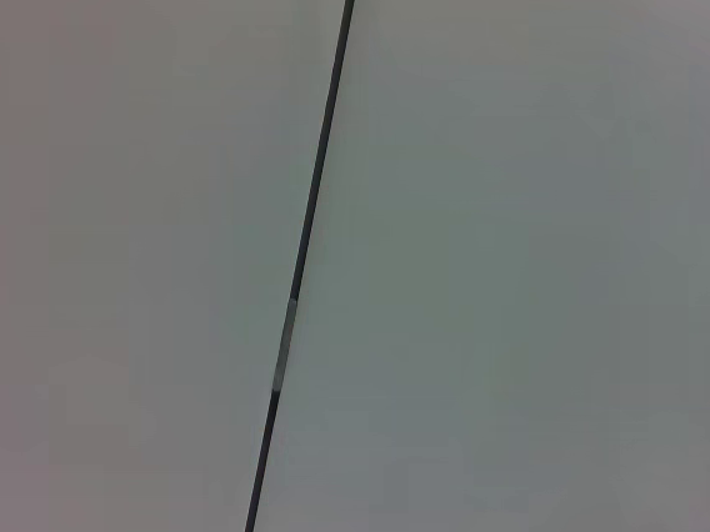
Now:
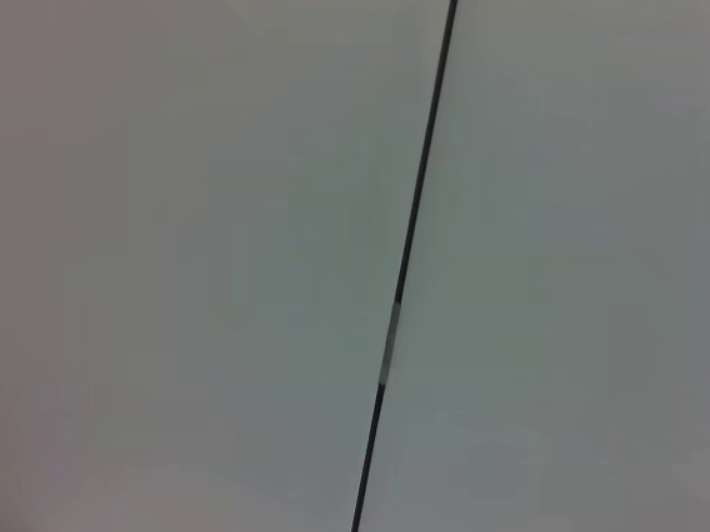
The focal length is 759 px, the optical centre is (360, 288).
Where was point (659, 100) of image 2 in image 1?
[578, 78]
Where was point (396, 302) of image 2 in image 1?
[292, 300]
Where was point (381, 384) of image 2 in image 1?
[276, 390]
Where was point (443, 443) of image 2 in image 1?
[344, 456]
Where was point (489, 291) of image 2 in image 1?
[395, 287]
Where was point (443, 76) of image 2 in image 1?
[343, 46]
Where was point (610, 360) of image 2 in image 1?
[525, 362]
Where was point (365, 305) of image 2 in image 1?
[257, 302]
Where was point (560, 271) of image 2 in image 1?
[472, 265]
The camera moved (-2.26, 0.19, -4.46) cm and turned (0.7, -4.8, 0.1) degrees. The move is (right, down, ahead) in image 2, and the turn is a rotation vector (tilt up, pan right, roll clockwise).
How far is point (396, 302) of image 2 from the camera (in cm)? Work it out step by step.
Same point in image 1: (292, 300)
Lens distortion: small
Without the rotation = (292, 300) rotated by (-0.7, 4.8, -0.1) degrees = (356, 309)
Shift in x = 356 − 396 = -40 px
Pixels from centre = 356 − 360 = -4 px
Depth = (focal length × move right − pixels from centre × move ahead) / shift = (759 × (-2.26) − (-4) × (-4.46)) / (-40) = (-1715.34 − 17.84) / (-40) = -1733.18 / (-40) = 43.3 cm
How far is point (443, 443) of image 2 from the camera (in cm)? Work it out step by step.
Same point in image 1: (344, 456)
Lens distortion: small
Without the rotation = (344, 456) rotated by (-0.7, 4.8, -0.1) degrees = (408, 466)
Shift in x = 408 − 443 = -35 px
Pixels from centre = 408 − 360 = 48 px
Depth = (focal length × move right − pixels from centre × move ahead) / shift = (759 × (-2.26) − 48 × (-4.46)) / (-35) = (-1715.34 − (-214.08)) / (-35) = -1501.26 / (-35) = 42.9 cm
